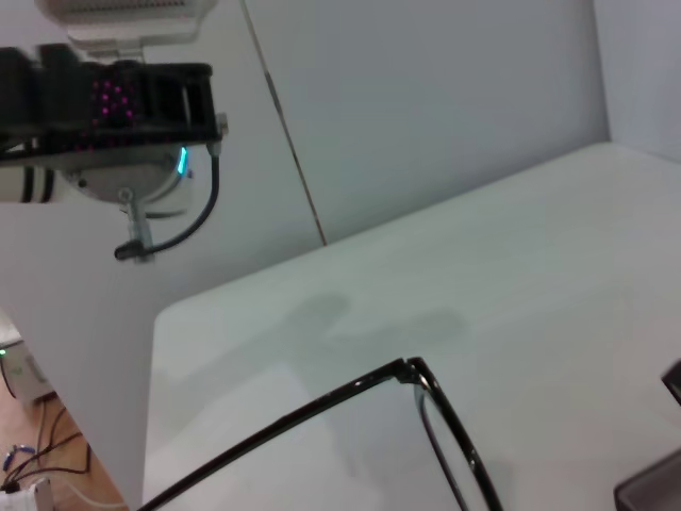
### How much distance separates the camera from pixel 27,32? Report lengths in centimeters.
about 67.7 cm

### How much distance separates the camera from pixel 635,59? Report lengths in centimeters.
about 71.6 cm

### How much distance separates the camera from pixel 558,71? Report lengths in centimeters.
about 82.6 cm

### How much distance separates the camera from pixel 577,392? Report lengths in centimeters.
about 44.7 cm

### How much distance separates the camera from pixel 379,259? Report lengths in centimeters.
about 73.5 cm

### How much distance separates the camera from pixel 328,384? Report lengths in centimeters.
about 53.6 cm

